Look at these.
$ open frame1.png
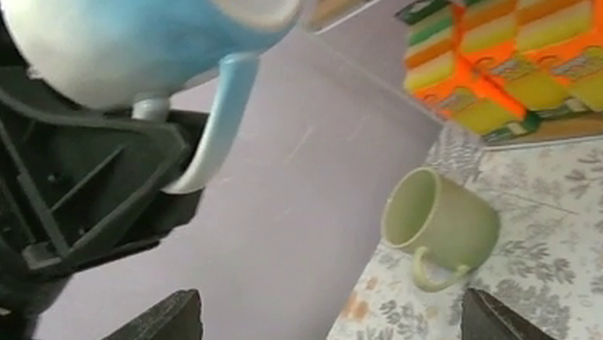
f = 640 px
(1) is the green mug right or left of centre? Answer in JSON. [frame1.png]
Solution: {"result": "right"}
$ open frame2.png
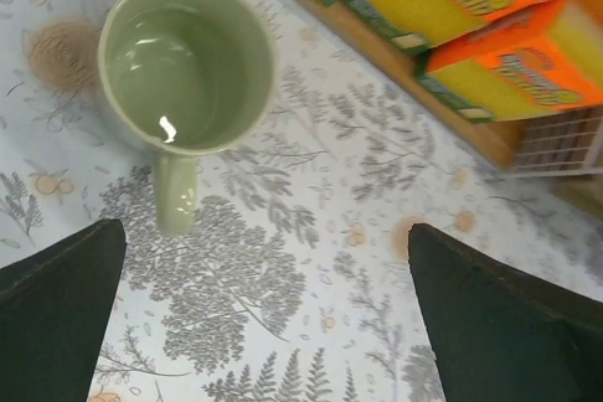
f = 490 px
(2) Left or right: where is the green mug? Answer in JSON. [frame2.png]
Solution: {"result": "left"}
